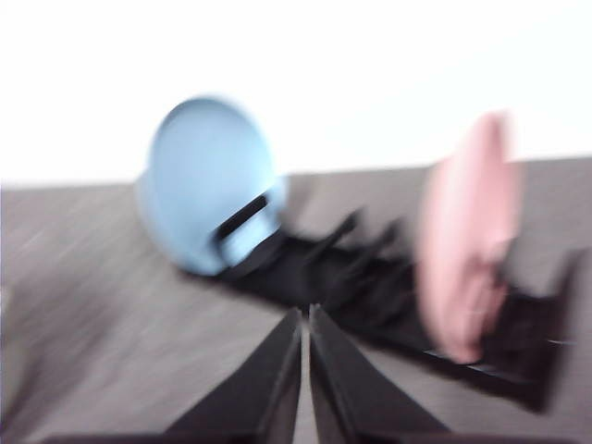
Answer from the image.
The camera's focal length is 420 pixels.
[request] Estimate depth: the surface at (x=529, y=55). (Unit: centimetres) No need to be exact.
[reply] 60 centimetres.
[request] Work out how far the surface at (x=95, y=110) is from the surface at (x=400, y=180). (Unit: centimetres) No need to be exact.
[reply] 54 centimetres.
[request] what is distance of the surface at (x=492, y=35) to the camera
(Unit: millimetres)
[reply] 595 millimetres.
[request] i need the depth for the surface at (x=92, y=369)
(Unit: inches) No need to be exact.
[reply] 16 inches.
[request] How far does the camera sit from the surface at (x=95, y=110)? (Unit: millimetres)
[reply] 736 millimetres.
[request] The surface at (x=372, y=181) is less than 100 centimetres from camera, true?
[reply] Yep.
